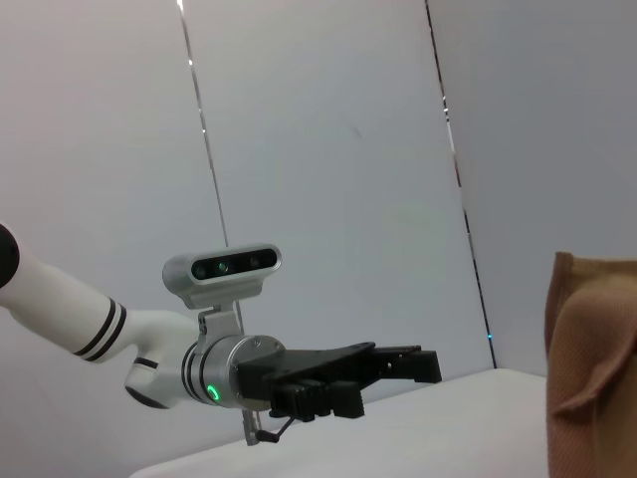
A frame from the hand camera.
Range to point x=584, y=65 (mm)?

Approximately 720mm

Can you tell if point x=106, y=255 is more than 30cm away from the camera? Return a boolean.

True

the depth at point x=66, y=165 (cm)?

Approximately 80.6cm

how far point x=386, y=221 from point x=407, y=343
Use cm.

Approximately 19.4cm

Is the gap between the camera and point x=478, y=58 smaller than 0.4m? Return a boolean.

False

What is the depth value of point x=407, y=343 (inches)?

Approximately 37.3in

